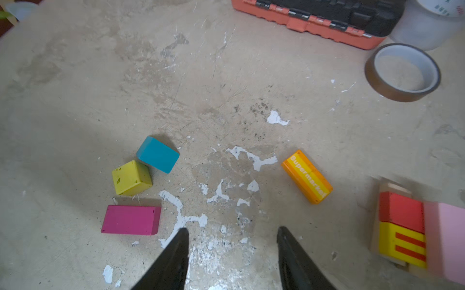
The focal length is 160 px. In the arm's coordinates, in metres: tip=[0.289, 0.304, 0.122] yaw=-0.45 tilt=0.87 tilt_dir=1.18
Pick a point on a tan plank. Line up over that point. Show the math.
Tan plank: at (393, 188)
Where the gripper would land: (236, 227)
Error right in the image ~ 0.181 m
Error up in the image ~ 0.039 m
Image right, in the arm's axes = (cos(yaw), sin(yaw)) = (cos(-0.45), sin(-0.45)) = (0.900, -0.435)
Image up, in the arm's axes = (-sin(yaw), cos(yaw)) = (0.435, 0.900)
Move = error right * image right + error up * image up = 0.181 * (0.900, -0.435) + 0.039 * (0.435, 0.900) = (0.180, -0.044) m
Goal = tip + move = (0.289, 0.304) + (0.180, -0.044) = (0.469, 0.260) m
Distance to move = sqrt(0.180**2 + (-0.044)**2) = 0.185 m
Already lined up (within 0.02 m)? 0.185 >= 0.02, so no
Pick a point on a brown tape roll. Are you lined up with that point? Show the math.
Brown tape roll: at (402, 97)
Where the gripper would land: (236, 227)
Error right in the image ~ 0.238 m
Error up in the image ~ 0.157 m
Image right, in the arm's axes = (cos(yaw), sin(yaw)) = (cos(-0.45), sin(-0.45)) = (0.900, -0.435)
Image up, in the arm's axes = (-sin(yaw), cos(yaw)) = (0.435, 0.900)
Move = error right * image right + error up * image up = 0.238 * (0.900, -0.435) + 0.157 * (0.435, 0.900) = (0.282, 0.038) m
Goal = tip + move = (0.289, 0.304) + (0.282, 0.038) = (0.571, 0.342) m
Distance to move = sqrt(0.282**2 + 0.038**2) = 0.285 m
Lined up (within 0.02 m)? 0.285 >= 0.02, so no
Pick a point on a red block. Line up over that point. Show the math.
Red block: at (401, 209)
Where the gripper would land: (236, 227)
Error right in the image ~ 0.170 m
Error up in the image ~ 0.016 m
Image right, in the arm's axes = (cos(yaw), sin(yaw)) = (cos(-0.45), sin(-0.45)) = (0.900, -0.435)
Image up, in the arm's axes = (-sin(yaw), cos(yaw)) = (0.435, 0.900)
Move = error right * image right + error up * image up = 0.170 * (0.900, -0.435) + 0.016 * (0.435, 0.900) = (0.160, -0.060) m
Goal = tip + move = (0.289, 0.304) + (0.160, -0.060) = (0.449, 0.244) m
Distance to move = sqrt(0.160**2 + (-0.060)**2) = 0.171 m
Already lined up (within 0.02 m)? 0.171 >= 0.02, so no
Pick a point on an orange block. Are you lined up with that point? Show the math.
Orange block: at (307, 177)
Where the gripper would land: (236, 227)
Error right in the image ~ 0.086 m
Error up in the image ~ 0.052 m
Image right, in the arm's axes = (cos(yaw), sin(yaw)) = (cos(-0.45), sin(-0.45)) = (0.900, -0.435)
Image up, in the arm's axes = (-sin(yaw), cos(yaw)) = (0.435, 0.900)
Move = error right * image right + error up * image up = 0.086 * (0.900, -0.435) + 0.052 * (0.435, 0.900) = (0.100, 0.009) m
Goal = tip + move = (0.289, 0.304) + (0.100, 0.009) = (0.389, 0.313) m
Distance to move = sqrt(0.100**2 + 0.009**2) = 0.100 m
Lined up (within 0.02 m)? 0.100 >= 0.02, so no
